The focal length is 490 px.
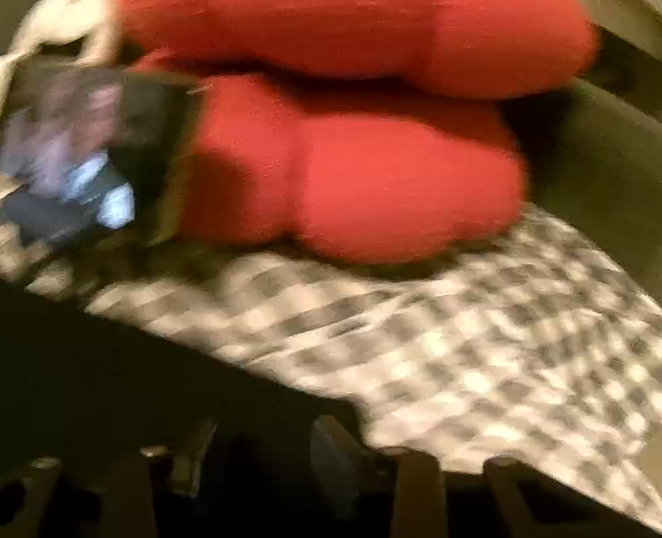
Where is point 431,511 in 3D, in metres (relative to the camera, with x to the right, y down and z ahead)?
(0.017, 0.038, 0.072)

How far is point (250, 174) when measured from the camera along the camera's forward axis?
28.2 cm

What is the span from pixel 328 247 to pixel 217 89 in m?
0.127

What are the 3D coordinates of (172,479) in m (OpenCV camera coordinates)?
(-0.030, 0.041, 0.087)

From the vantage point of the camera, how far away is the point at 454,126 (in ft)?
1.103

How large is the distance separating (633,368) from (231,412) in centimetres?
34.7

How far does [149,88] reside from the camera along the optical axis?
219 mm

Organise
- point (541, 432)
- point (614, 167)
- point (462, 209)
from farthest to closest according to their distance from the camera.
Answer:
point (614, 167) > point (462, 209) > point (541, 432)

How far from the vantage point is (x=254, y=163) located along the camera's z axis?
0.928 ft

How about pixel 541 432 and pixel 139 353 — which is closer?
pixel 139 353

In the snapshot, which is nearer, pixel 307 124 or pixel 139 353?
pixel 139 353

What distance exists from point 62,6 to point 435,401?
48.6 centimetres

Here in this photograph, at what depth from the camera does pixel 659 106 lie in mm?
1249

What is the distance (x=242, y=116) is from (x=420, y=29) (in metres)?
0.119

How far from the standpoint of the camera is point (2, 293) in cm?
23.4

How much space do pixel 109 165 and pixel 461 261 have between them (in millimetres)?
258

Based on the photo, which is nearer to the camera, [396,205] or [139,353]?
[139,353]

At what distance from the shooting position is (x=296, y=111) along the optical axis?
31.2cm

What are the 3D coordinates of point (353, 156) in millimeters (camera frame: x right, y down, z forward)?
(15, -69, 302)

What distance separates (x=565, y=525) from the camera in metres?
0.064

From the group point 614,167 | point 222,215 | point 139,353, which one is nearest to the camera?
point 139,353

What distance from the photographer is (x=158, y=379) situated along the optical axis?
7.67 inches

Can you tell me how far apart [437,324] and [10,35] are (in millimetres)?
542
